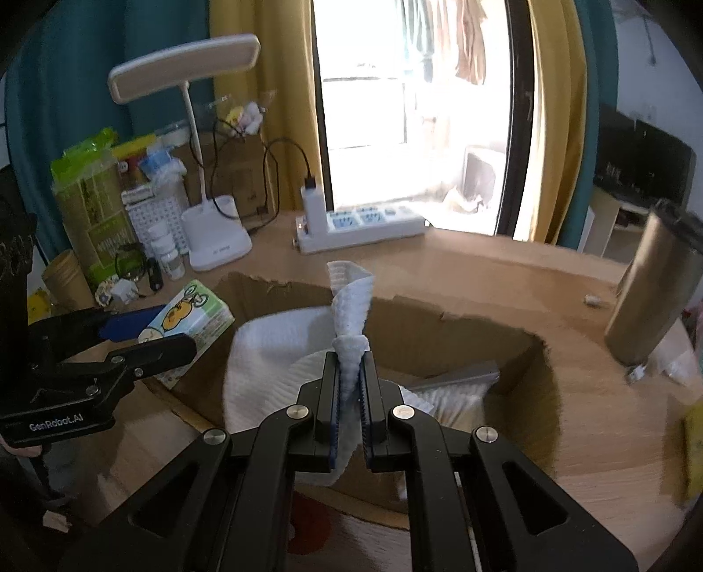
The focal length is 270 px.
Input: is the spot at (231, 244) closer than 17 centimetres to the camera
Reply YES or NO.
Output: NO
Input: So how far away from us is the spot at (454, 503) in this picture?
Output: 4.1 centimetres
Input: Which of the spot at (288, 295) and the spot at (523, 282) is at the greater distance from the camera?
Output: The spot at (523, 282)
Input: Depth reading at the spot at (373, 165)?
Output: 194.1 centimetres
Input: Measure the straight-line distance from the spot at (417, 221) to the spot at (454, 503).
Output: 37.8 centimetres
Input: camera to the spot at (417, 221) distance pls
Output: 38.2 centimetres
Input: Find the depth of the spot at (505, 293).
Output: 27.7 centimetres
